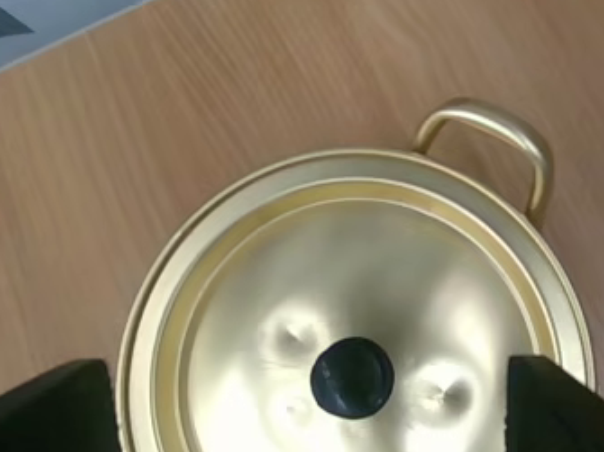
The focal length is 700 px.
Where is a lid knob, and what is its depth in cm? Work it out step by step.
Location: (350, 379)
Endpoints: (352, 337), (352, 418)
Span in pixels = 418 − 337 = 81 px
Physical span ≈ 2.6 cm
Depth = focal length × physical span / span in pixels = 700 × 2.6 / 81 = 22.5 cm
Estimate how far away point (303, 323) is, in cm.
26.2
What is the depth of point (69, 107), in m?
0.36
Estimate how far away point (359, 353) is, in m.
0.23
